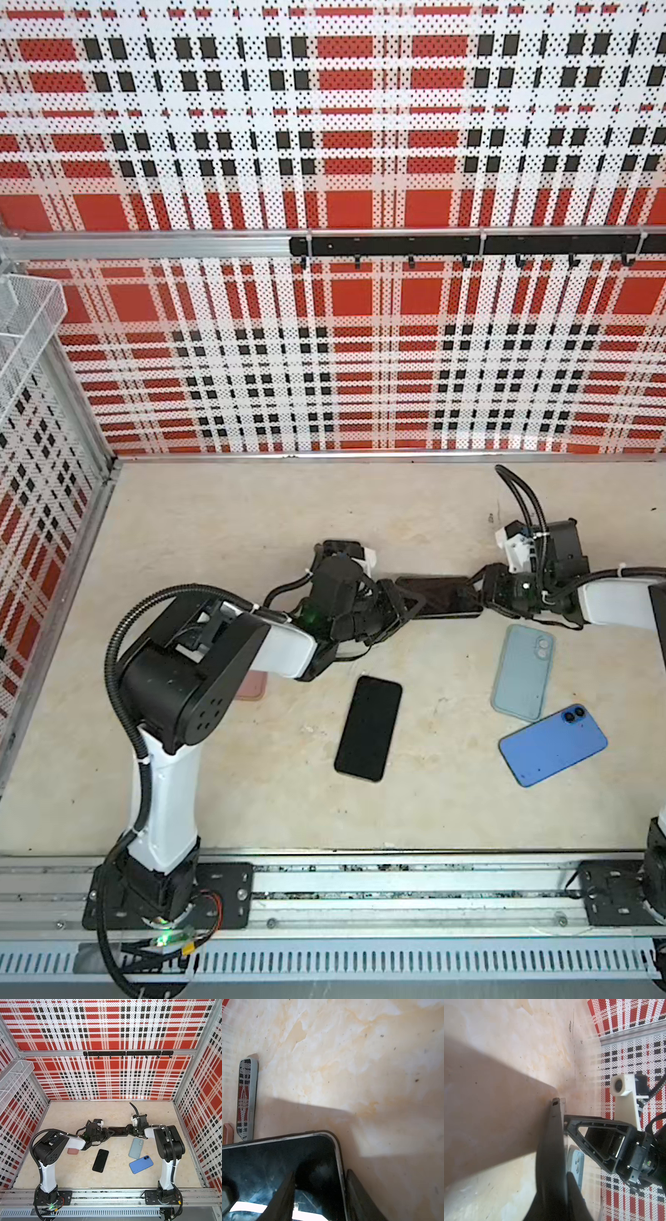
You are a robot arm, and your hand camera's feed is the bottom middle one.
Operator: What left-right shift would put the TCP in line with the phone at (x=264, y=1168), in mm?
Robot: Left: 47 millimeters.
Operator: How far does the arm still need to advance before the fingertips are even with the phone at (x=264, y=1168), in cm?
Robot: 1.4 centimeters.
